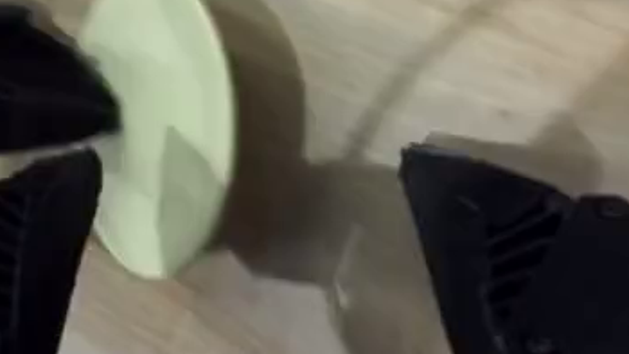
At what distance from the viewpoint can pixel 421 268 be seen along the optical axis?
0.23 m

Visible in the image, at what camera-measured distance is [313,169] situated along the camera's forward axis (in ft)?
0.80

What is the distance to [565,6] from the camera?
20.2cm

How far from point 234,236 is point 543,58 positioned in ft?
0.43

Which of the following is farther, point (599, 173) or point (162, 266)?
point (162, 266)

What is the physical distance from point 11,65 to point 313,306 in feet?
0.49

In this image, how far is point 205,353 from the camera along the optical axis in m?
0.28

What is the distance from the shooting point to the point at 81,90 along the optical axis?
0.25m

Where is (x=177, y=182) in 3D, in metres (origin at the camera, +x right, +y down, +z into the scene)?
(-0.051, 0.002, 0.238)

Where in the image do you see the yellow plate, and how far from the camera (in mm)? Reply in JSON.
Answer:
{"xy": [168, 146], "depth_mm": 240}

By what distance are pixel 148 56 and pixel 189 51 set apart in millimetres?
26

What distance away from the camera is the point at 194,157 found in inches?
9.01

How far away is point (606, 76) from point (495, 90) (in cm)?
3.1

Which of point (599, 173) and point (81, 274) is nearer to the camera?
point (599, 173)

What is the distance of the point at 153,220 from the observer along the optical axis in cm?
25.0

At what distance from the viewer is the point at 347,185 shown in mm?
239

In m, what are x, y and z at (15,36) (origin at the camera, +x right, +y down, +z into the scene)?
(-0.128, -0.060, 0.266)

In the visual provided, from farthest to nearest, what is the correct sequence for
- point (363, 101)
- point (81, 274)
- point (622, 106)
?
1. point (81, 274)
2. point (363, 101)
3. point (622, 106)
